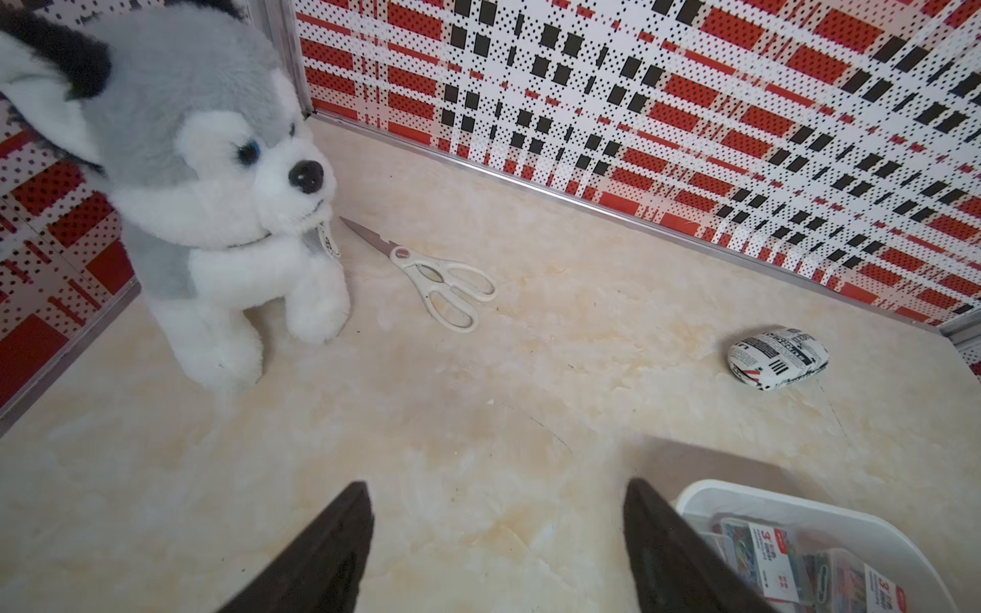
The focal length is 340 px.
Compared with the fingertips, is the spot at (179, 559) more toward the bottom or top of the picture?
bottom
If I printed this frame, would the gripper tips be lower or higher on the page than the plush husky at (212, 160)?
lower
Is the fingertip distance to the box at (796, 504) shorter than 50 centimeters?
yes
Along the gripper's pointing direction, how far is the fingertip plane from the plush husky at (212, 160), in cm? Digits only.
11.5
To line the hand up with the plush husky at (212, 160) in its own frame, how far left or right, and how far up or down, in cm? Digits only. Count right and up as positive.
[-13.6, 7.0]
